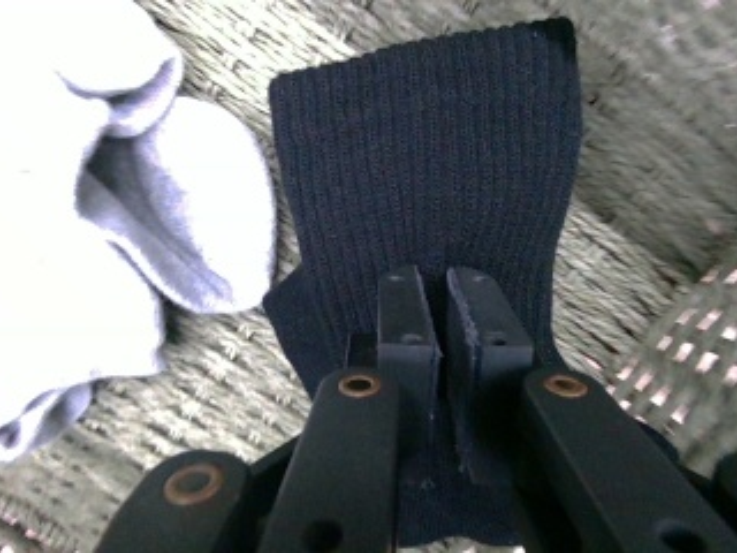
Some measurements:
- How far does point (54, 376) lie from the point of view of this shot (meters)?
- 0.149 m
- How far does point (160, 187) lie from the point of view of this shot (meters)?
- 0.156 m
- How far does point (84, 84) lie from the point of view of this shot (meters)?
- 0.132 m
